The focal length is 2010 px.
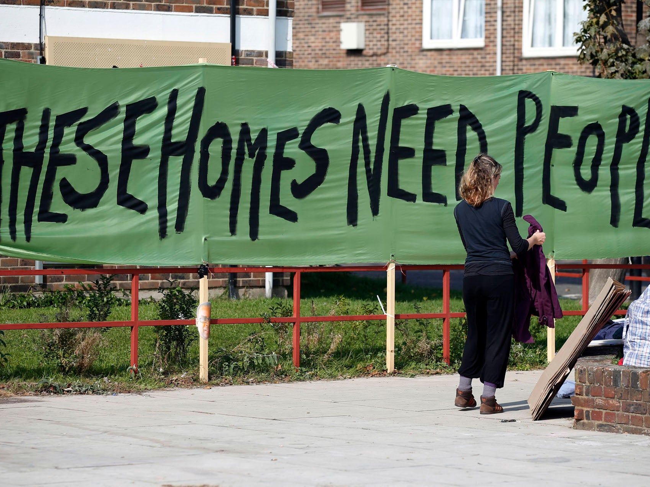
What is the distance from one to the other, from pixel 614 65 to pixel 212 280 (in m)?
6.45

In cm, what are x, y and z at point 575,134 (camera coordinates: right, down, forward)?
(250, -108, 2003)

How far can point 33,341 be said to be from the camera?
1983 centimetres

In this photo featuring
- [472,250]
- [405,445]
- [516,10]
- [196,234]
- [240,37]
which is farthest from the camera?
[516,10]

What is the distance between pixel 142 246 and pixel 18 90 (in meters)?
1.81

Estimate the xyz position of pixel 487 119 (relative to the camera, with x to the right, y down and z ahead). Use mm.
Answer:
(1570, -1208, 19507)

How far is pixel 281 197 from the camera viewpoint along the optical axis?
18.2m

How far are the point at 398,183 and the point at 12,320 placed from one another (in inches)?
221

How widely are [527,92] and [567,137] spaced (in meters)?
0.65

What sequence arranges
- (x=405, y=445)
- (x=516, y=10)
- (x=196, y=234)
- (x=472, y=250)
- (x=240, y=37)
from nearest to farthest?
(x=405, y=445) < (x=472, y=250) < (x=196, y=234) < (x=240, y=37) < (x=516, y=10)

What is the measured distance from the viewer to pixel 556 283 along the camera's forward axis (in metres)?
41.9

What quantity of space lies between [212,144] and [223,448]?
6207 mm

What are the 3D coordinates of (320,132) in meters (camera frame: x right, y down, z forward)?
(-0.04, -1.02, 18.42)

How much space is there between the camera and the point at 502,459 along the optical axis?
1141 centimetres

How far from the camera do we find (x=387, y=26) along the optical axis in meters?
50.6

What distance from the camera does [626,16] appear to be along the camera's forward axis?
46365 millimetres

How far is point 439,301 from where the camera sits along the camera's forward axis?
29569 millimetres

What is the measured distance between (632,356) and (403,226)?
5273 mm

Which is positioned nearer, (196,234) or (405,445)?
(405,445)

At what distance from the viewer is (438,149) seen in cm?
1915

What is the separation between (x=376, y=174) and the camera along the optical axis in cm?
1875

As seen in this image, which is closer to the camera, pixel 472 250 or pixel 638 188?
pixel 472 250

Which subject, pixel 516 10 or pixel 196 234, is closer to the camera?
pixel 196 234
